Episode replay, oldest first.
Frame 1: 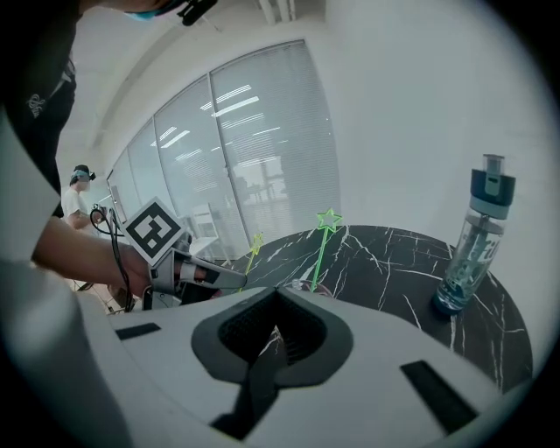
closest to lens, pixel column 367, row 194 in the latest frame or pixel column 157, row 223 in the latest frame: Pixel column 157, row 223 in the latest frame.
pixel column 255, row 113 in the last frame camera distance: 42in.
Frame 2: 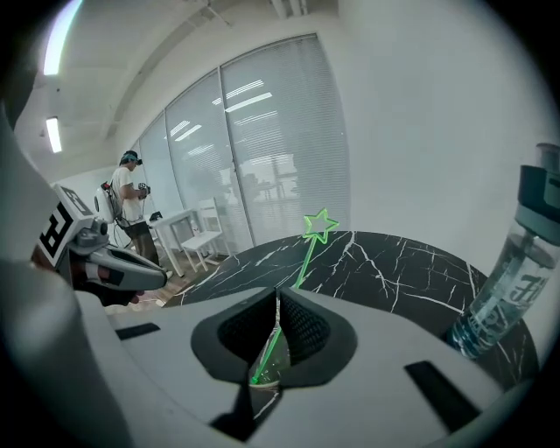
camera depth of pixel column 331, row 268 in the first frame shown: 13in.
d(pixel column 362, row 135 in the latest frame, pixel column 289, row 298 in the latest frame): 49in.
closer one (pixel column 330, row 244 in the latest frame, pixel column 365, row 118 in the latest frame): Pixel column 330, row 244 in the latest frame.
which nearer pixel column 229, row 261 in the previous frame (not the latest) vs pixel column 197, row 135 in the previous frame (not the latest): Pixel column 197, row 135 in the previous frame (not the latest).
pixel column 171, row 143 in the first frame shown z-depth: 52in.
